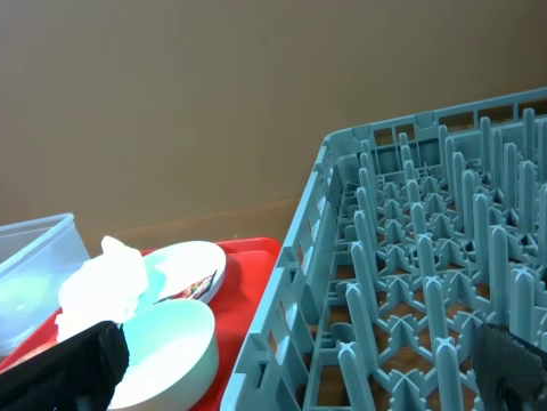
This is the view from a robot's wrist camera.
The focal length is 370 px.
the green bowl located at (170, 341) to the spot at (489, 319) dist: 29.4 centimetres
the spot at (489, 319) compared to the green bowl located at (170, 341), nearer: the spot at (489, 319)
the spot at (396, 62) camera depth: 52.5 centimetres
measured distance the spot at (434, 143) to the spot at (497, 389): 51.3 centimetres
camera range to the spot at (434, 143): 53.8 centimetres
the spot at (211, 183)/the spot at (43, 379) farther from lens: the spot at (211, 183)
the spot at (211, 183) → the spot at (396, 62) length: 36.6 centimetres
